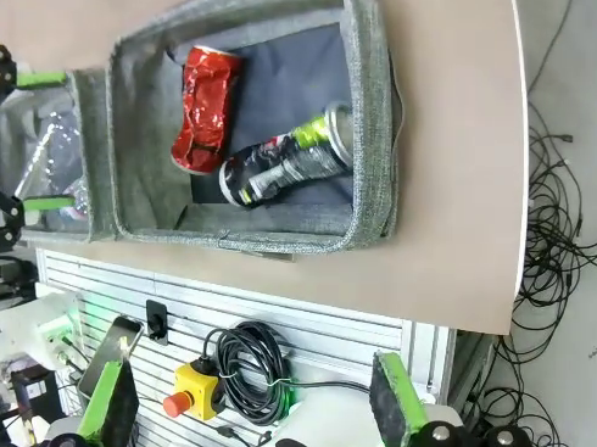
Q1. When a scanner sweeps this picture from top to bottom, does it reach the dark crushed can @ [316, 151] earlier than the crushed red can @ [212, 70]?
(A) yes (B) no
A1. (B) no

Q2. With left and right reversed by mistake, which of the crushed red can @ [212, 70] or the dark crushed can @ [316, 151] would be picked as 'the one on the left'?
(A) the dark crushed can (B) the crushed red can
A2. (A) the dark crushed can

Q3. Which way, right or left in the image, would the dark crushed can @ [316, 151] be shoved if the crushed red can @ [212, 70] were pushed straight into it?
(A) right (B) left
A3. (A) right

